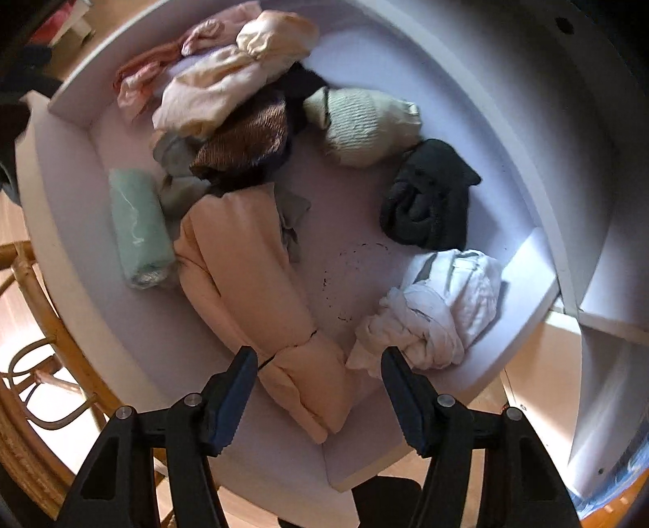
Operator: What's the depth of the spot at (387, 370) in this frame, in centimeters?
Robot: Approximately 10.0 cm
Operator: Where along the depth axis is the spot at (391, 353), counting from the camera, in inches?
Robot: Approximately 4.0 in
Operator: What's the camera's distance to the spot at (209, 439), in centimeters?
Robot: Approximately 5.4 cm
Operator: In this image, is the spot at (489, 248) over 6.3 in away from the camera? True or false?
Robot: True
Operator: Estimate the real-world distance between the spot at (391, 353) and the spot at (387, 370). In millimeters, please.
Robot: Approximately 8 mm
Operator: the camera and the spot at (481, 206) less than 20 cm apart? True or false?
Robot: False
